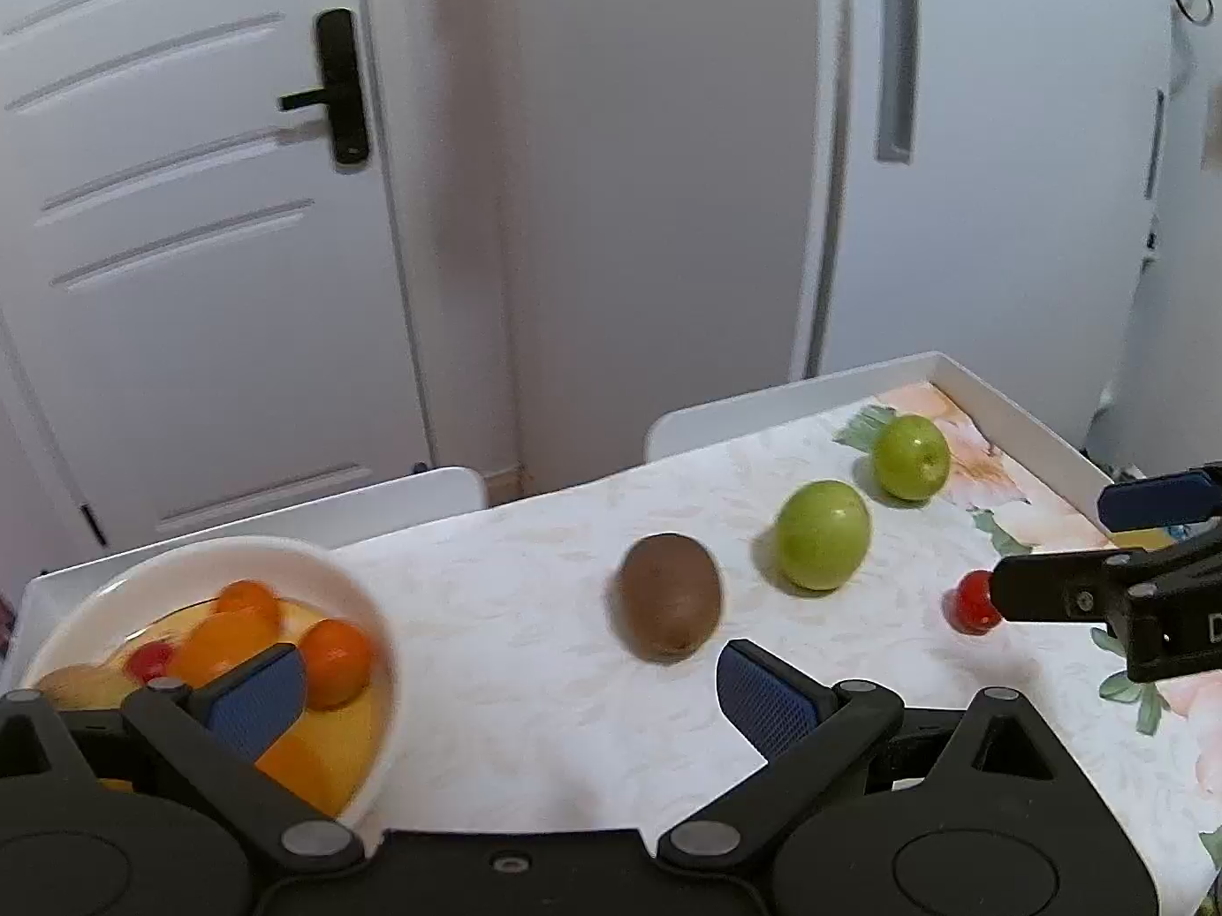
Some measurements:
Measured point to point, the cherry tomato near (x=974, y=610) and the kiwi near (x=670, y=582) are 166 mm apart.
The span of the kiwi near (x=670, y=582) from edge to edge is 47 mm.
